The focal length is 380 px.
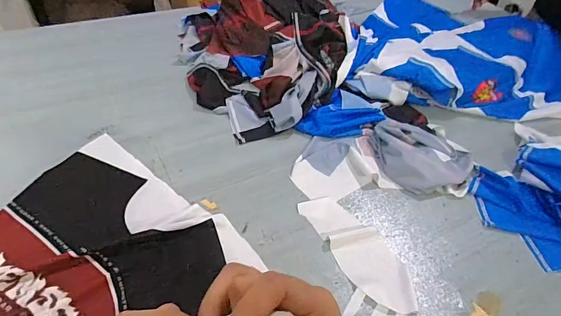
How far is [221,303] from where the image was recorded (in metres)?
0.213

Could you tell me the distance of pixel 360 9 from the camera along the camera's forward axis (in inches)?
48.10

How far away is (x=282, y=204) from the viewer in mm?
635

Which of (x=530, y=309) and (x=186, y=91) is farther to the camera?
(x=186, y=91)

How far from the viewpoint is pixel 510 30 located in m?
1.144

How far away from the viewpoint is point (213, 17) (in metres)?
0.989

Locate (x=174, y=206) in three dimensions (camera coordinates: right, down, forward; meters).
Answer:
(-0.169, 0.078, 0.621)

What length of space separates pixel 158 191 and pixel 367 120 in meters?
0.434

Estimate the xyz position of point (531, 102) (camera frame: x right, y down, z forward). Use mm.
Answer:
(620, -137, 888)

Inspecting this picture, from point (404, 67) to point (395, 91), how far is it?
7.3cm

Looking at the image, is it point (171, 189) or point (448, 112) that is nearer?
point (171, 189)

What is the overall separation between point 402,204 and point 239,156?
0.306 meters

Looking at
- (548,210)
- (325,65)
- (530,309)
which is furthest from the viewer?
(325,65)

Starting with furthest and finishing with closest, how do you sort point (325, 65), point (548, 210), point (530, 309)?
point (325, 65) > point (548, 210) > point (530, 309)

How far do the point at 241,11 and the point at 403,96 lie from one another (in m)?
0.450

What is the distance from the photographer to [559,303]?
0.517 metres

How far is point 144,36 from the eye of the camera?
106.1cm

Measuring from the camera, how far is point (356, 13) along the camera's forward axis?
118.3cm

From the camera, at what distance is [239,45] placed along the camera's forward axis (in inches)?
35.13

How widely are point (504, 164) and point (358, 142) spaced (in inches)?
12.29

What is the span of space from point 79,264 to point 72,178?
18.1cm

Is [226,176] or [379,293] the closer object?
[379,293]

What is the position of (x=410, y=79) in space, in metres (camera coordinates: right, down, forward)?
(0.304, -0.182, 0.857)
